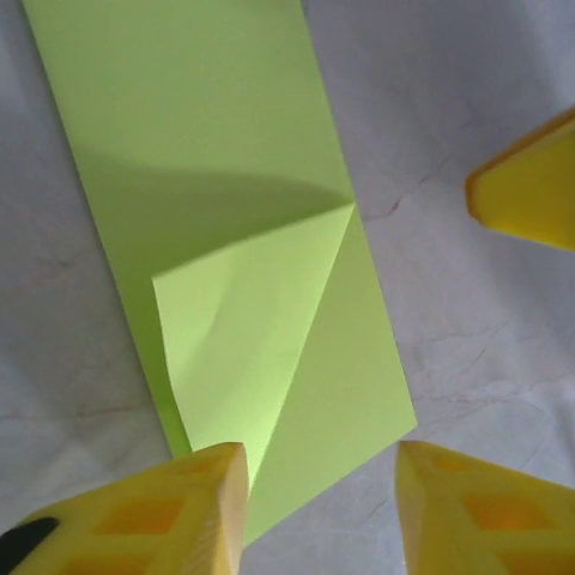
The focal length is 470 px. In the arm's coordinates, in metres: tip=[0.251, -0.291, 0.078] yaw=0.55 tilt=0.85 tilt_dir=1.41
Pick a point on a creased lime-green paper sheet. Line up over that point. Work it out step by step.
Creased lime-green paper sheet: pixel (194, 107)
Going straight down, the gripper lands at: (201, 431)
Gap right in the picture ≈ -0.007 m
Gap up in the picture ≈ 0.100 m
Picture right, in the arm's axes = (cos(yaw), sin(yaw)) = (cos(0.55), sin(0.55)) = (0.853, 0.523)
Picture up, in the arm's axes = (-sin(yaw), cos(yaw)) = (-0.523, 0.853)
Move = gap right × picture right + gap up × picture up = -0.007 × (0.853, 0.523) + 0.100 × (-0.523, 0.853) = (-0.058, 0.082) m
Goal = tip + move = (0.251, -0.291) + (-0.058, 0.082) = (0.193, -0.209) m
Distance to move = √((-0.058)² + 0.082²) = 0.100 m
Lined up to begin with (within 0.02 m)? 0.100 ≥ 0.02, so no
